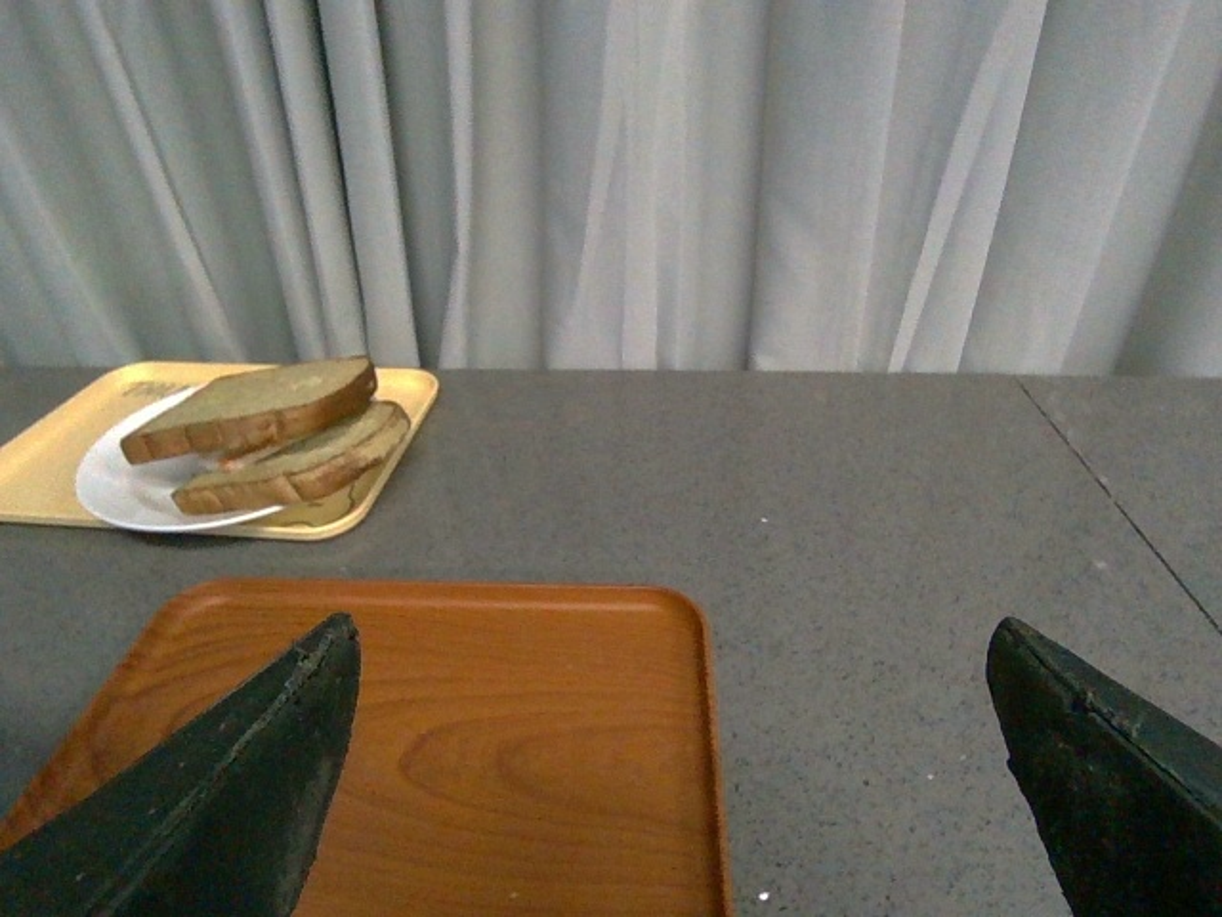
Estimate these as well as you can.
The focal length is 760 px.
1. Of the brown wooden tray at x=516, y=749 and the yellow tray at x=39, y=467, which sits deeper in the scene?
Farther: the yellow tray
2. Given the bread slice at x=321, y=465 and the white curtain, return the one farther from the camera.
The white curtain is farther.
